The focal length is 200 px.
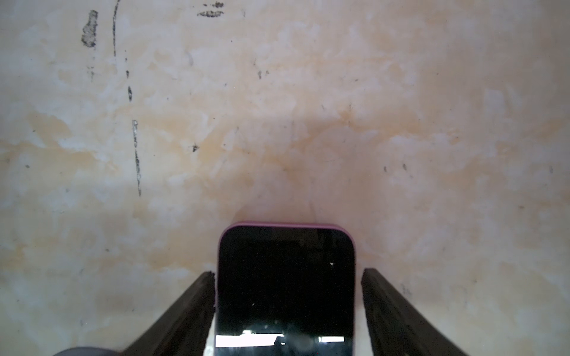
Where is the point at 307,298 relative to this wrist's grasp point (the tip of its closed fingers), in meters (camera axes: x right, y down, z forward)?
(0.010, 0.009, 0.008)

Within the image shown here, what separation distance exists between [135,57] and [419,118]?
6.90 inches

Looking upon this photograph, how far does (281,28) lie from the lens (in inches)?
4.83

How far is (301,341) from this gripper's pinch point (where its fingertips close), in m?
0.03

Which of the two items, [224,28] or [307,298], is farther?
[224,28]

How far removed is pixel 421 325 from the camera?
0.204ft

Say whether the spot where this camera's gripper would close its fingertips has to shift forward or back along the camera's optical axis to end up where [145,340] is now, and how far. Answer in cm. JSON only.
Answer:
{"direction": "back", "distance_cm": 3.6}

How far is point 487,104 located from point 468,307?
0.11 m

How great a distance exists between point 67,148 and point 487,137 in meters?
0.25

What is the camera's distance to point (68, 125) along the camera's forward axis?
0.12 metres

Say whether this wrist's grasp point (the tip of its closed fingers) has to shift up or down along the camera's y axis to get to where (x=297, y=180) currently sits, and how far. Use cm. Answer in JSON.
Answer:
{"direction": "up", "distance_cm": 4.8}

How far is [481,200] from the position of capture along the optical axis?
0.373 feet

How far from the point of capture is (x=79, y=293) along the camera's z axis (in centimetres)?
11.3

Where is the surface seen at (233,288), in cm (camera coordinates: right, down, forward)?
(-2.8, 5.5, 10.4)

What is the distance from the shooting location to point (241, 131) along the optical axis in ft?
0.39

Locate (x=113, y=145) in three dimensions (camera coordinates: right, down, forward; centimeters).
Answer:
(-10.4, -1.6, 11.9)

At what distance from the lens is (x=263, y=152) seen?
0.12m

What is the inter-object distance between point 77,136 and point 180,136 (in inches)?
2.46

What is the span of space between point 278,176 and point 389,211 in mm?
66

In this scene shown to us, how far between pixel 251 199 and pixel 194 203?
0.03 metres

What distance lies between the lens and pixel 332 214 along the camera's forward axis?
0.11 meters

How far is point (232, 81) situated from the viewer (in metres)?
0.12

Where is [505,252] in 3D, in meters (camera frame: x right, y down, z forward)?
(0.122, 0.040, 0.111)
